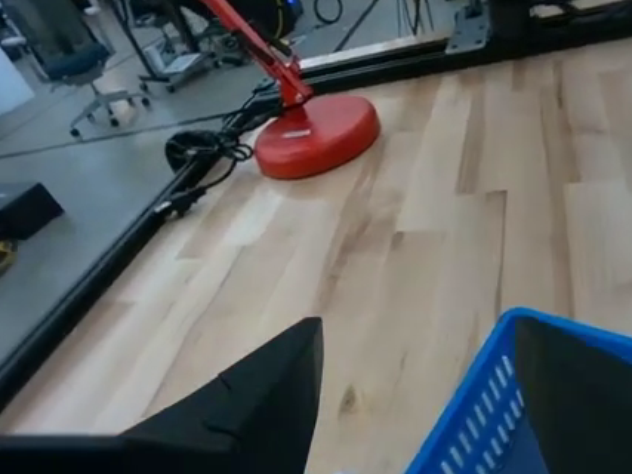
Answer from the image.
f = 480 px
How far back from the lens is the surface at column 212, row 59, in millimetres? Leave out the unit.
4603

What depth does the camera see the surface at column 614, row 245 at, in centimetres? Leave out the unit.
29

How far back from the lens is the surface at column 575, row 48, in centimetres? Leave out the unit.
53

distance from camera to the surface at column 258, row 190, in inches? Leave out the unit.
21

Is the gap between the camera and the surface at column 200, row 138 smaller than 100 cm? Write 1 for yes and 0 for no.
1

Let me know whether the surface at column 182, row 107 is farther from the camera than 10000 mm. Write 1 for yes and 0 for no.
0

